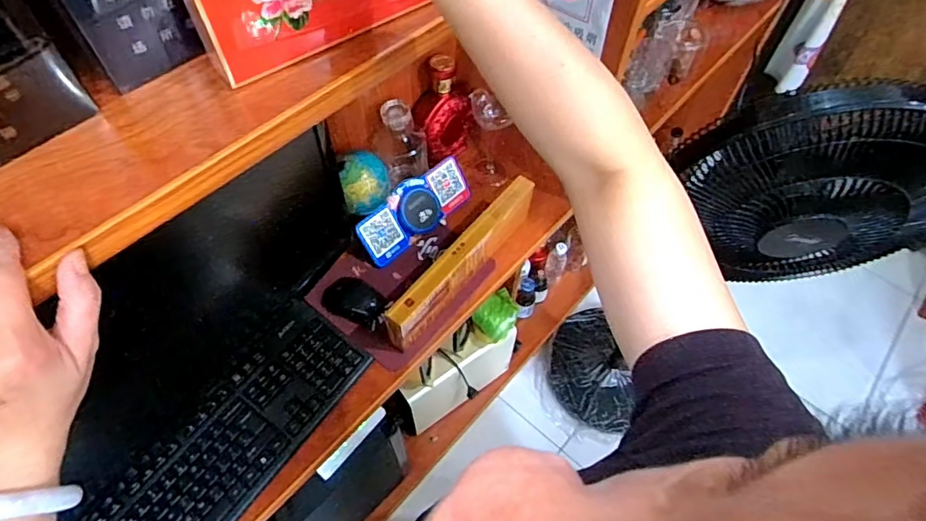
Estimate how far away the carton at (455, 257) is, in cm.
79.7
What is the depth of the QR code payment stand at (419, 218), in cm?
89.5
